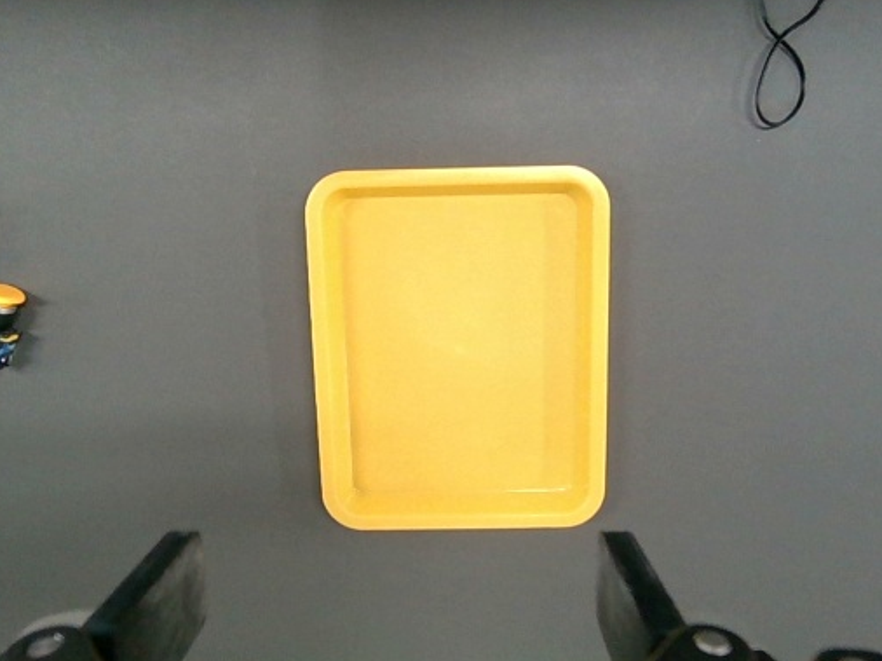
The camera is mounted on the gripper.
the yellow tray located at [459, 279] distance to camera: 62 centimeters
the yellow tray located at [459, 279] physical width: 26 centimeters
